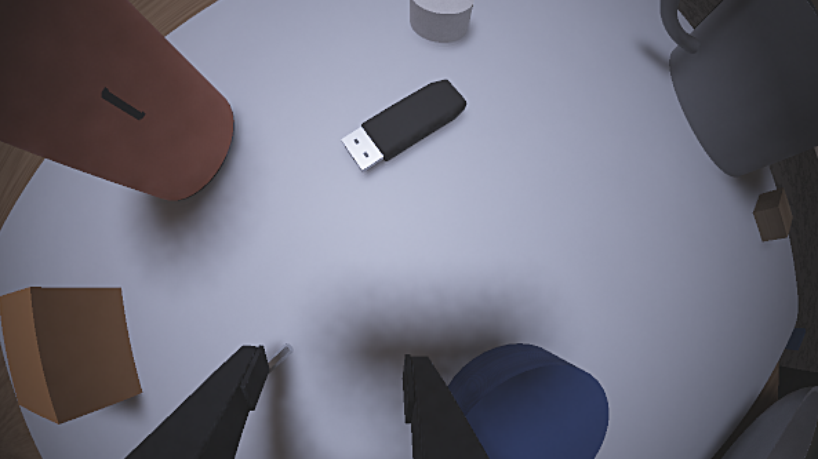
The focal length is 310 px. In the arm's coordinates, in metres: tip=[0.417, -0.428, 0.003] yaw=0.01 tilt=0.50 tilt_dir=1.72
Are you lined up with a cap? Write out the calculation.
Cap: pixel (440, 8)
Going straight down, the gripper lands at: (342, 351)
Error right in the picture ~ 0.035 m
Error up in the picture ~ 0.127 m
Picture right, in the arm's axes = (cos(yaw), sin(yaw)) = (cos(0.01), sin(0.01)) = (1.000, 0.010)
Picture up, in the arm's axes = (-sin(yaw), cos(yaw)) = (-0.010, 1.000)
Move = error right * picture right + error up * picture up = 0.035 * (1.000, 0.010) + 0.127 * (-0.010, 1.000) = (0.034, 0.127) m
New position = tip + move = (0.417, -0.428) + (0.034, 0.127) = (0.451, -0.301) m
Length of the move = sqrt(0.034**2 + 0.127**2) = 0.131 m
Lined up (within 0.02 m)? 0.131 >= 0.02, so no
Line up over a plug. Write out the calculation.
Plug: pixel (404, 124)
Going straight down, the gripper lands at: (342, 351)
Error right in the picture ~ 0.021 m
Error up in the picture ~ 0.079 m
Picture right, in the arm's axes = (cos(yaw), sin(yaw)) = (cos(0.01), sin(0.01)) = (1.000, 0.010)
Picture up, in the arm's axes = (-sin(yaw), cos(yaw)) = (-0.010, 1.000)
Move = error right * picture right + error up * picture up = 0.021 * (1.000, 0.010) + 0.079 * (-0.010, 1.000) = (0.020, 0.079) m
New position = tip + move = (0.417, -0.428) + (0.020, 0.079) = (0.437, -0.349) m
Length of the move = sqrt(0.020**2 + 0.079**2) = 0.081 m
Already lined up (within 0.02 m)? 0.081 >= 0.02, so no
